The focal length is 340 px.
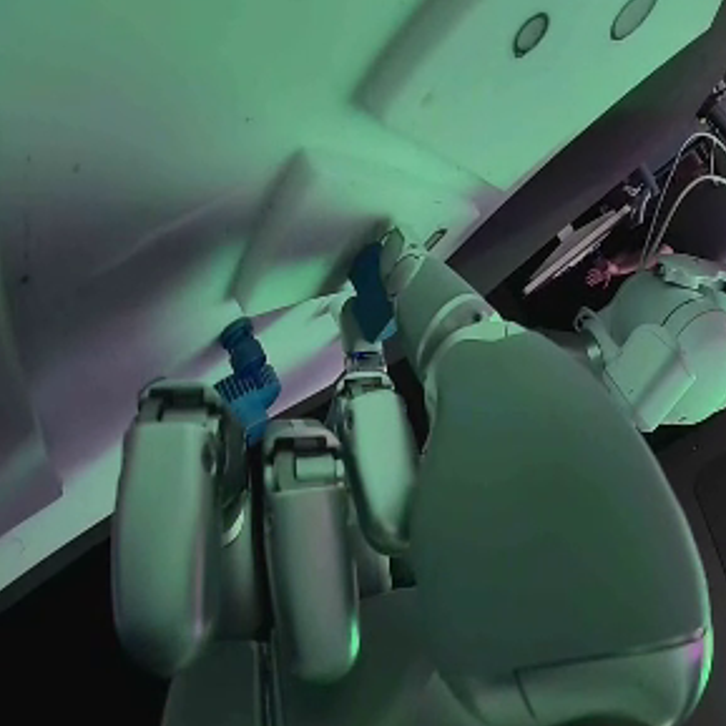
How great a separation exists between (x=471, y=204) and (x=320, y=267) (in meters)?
0.090

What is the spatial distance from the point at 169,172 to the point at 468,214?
14.9 centimetres

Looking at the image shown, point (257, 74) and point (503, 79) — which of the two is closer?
point (257, 74)

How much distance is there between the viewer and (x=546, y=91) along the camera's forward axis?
0.095 m

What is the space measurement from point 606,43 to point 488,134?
5.4 cm

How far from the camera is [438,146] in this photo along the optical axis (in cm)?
9.6

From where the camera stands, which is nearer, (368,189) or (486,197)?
(368,189)

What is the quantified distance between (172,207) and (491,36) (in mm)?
79

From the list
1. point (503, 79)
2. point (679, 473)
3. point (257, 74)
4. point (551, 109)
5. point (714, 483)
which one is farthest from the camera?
point (679, 473)

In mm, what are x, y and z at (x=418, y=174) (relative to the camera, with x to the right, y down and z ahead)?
(18, -55, 115)

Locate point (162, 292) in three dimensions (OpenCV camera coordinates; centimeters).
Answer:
(-5.6, -1.6, 8.7)

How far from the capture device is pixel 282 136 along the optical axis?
0.239ft

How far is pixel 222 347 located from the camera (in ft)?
0.449

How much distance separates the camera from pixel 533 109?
10.3cm

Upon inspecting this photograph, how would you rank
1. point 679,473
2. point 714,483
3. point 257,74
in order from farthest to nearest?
point 679,473 > point 714,483 > point 257,74

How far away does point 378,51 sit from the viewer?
0.216ft

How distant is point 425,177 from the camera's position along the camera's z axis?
0.118 metres

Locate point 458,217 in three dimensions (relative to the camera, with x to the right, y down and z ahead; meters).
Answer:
(0.047, -0.060, 0.162)

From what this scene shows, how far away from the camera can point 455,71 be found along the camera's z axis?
7.0cm

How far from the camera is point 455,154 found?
0.106m

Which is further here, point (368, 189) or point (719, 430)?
point (719, 430)
